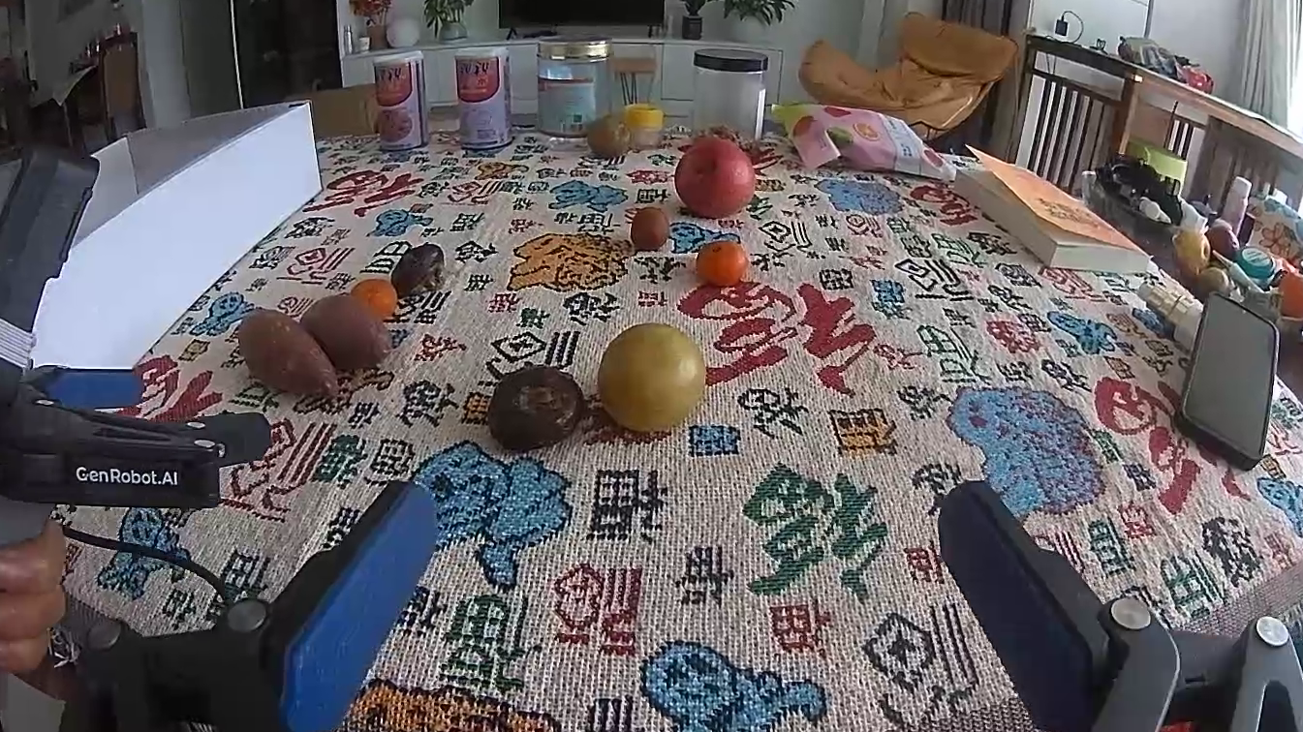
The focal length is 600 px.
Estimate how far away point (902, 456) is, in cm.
26.9
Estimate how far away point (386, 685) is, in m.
0.16
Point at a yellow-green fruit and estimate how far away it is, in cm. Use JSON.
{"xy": [655, 366], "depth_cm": 26.3}
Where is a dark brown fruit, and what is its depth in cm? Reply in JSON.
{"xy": [284, 357], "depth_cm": 26.7}
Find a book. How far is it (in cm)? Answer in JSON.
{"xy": [1059, 230], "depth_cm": 46.4}
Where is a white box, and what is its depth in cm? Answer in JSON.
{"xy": [181, 200], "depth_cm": 32.2}
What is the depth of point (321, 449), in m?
0.25
